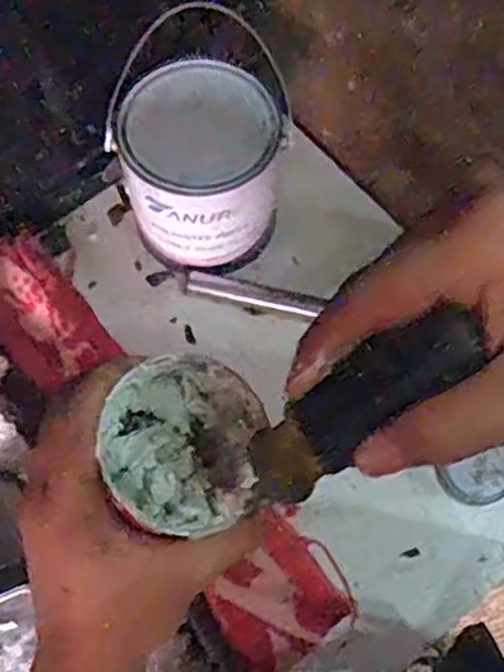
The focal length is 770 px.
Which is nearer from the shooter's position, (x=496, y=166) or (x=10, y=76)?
(x=496, y=166)

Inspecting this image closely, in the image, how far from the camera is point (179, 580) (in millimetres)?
317

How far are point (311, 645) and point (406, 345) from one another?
0.506m

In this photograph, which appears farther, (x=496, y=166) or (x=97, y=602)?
(x=496, y=166)

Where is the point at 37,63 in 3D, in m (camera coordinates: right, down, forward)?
(-0.210, -0.266, 0.766)

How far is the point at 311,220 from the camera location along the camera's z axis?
2.720 ft

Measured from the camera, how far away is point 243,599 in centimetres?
66.2

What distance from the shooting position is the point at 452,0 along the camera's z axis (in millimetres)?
610

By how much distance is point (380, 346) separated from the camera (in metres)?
0.234

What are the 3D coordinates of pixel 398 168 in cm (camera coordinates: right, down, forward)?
(14.6, -16.7, 78.8)

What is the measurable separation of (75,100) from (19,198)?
0.373ft

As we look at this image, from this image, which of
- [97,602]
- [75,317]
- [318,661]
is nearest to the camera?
[97,602]

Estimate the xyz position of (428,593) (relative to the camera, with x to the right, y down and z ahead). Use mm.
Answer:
(157, 229, 685)

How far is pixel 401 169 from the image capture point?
30.90 inches

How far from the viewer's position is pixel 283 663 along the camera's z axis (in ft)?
2.131

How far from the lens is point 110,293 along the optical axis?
801mm

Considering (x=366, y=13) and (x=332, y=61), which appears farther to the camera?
(x=332, y=61)

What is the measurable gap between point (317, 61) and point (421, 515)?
0.455 meters

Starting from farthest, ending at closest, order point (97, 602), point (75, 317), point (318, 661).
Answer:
1. point (75, 317)
2. point (318, 661)
3. point (97, 602)

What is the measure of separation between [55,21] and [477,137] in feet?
1.355

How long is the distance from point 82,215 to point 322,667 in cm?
50.9

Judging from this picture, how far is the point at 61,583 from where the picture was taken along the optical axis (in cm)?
30.4

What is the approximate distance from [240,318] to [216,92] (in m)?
0.213
